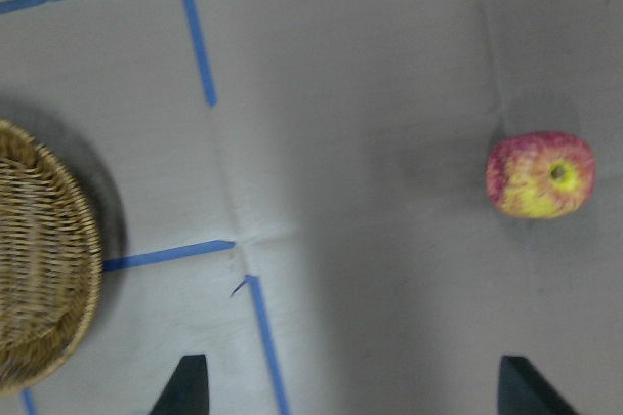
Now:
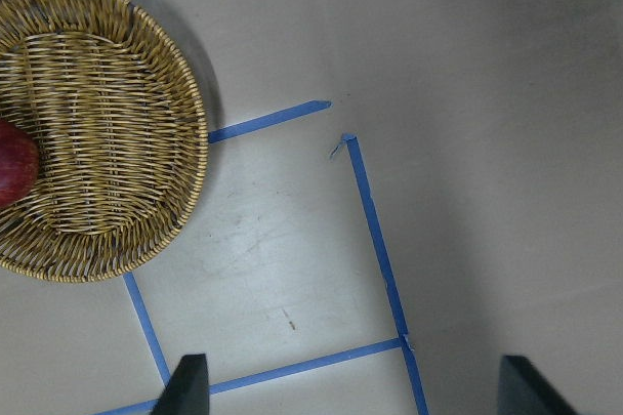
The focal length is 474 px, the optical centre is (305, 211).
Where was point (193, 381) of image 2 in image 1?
on the gripper
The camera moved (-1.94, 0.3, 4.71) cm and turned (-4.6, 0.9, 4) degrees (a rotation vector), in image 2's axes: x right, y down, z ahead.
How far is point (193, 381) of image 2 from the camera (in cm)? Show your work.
Same point in image 1: it moves with the camera, so can't triangulate
Estimated depth ~ 13.1 cm
